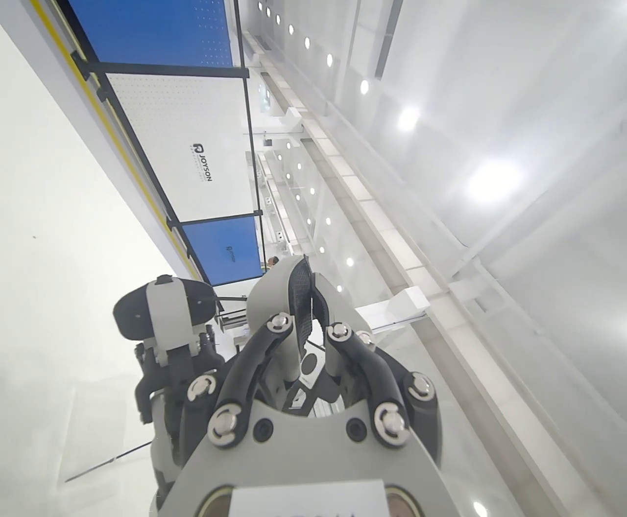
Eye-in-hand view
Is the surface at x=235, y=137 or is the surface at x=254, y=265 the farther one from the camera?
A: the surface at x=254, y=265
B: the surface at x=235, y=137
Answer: A
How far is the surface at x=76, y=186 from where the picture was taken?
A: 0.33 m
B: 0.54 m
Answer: A
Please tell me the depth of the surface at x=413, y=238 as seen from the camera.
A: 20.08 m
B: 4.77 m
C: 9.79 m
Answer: B
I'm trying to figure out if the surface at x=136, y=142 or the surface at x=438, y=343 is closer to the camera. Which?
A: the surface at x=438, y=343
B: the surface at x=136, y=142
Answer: B
